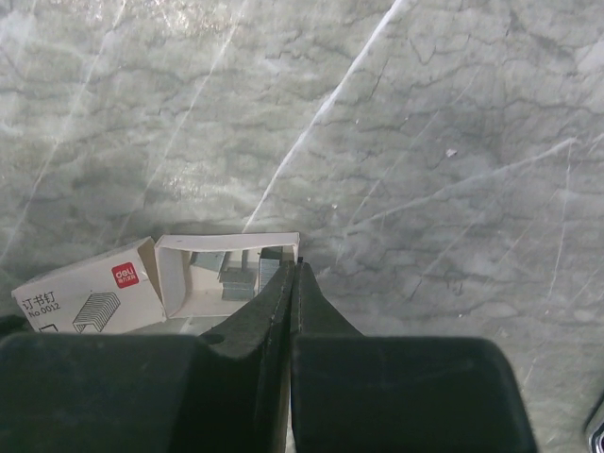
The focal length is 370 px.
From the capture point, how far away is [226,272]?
151mm

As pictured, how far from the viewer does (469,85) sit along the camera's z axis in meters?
0.132

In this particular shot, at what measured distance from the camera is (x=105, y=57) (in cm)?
12.7

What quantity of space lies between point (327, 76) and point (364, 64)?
0.013 m

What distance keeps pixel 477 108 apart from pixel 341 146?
0.051 meters

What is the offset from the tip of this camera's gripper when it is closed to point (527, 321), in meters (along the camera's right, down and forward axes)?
(0.104, 0.025, 0.017)

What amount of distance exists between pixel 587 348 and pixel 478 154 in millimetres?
112

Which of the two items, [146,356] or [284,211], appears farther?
[284,211]

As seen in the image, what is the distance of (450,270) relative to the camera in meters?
0.157

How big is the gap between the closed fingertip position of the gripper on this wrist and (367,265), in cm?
3.0

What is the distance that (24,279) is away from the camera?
155 millimetres

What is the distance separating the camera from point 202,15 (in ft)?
0.404

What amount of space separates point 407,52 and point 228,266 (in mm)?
104

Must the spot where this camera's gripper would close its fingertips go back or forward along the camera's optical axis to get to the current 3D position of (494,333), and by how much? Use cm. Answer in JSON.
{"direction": "forward", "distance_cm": 1.9}

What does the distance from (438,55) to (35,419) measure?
0.462ft

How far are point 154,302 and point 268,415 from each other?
0.092 m

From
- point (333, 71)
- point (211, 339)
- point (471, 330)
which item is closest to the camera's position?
point (211, 339)

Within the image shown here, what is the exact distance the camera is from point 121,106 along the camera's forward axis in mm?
132

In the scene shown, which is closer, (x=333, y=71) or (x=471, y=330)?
(x=333, y=71)

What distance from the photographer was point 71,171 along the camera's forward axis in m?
0.140

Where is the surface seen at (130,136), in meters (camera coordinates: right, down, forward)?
(-0.066, -0.032, 0.136)

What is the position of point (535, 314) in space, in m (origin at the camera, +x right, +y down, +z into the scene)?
(0.102, 0.040, 0.165)

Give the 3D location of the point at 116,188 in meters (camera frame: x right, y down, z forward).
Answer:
(-0.074, -0.014, 0.142)

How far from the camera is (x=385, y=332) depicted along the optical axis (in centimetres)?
16.6

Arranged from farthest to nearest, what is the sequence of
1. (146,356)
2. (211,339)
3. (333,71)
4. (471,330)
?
(471,330) > (333,71) > (211,339) > (146,356)

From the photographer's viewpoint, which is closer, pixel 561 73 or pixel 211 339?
pixel 211 339

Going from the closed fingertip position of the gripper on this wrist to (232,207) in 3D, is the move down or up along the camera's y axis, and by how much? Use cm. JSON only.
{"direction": "up", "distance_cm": 2.5}
